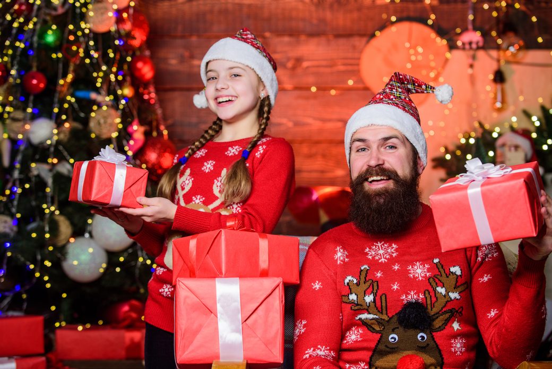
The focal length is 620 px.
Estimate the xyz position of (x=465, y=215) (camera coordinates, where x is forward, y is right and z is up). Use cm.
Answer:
(142, 43, -7)

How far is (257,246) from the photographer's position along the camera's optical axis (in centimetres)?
160

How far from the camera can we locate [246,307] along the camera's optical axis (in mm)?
1511

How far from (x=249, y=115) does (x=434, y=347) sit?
98cm

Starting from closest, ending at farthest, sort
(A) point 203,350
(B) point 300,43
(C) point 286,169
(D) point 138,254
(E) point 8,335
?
(A) point 203,350, (C) point 286,169, (E) point 8,335, (D) point 138,254, (B) point 300,43

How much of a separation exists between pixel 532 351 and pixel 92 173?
1.30 metres

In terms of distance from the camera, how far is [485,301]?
1761 mm

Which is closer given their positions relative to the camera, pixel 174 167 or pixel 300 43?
pixel 174 167

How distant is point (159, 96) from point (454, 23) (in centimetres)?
200

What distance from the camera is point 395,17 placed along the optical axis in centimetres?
406

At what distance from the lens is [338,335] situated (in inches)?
69.6

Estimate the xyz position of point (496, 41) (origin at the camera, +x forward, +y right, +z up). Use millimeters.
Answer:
(4078, 1447, 937)

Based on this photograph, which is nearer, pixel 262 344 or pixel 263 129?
pixel 262 344

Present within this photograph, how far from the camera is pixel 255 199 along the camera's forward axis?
193cm

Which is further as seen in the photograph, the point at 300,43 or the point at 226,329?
the point at 300,43

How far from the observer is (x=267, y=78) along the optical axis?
2209 millimetres

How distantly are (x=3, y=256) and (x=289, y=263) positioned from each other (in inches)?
87.2

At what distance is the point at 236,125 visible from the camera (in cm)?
216

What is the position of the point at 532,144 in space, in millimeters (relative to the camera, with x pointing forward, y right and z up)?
(3617, 1494, 231)

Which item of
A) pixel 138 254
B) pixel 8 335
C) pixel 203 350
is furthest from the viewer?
pixel 138 254

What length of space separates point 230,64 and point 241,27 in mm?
1930

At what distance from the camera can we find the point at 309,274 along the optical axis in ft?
6.13

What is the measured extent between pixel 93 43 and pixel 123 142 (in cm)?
58
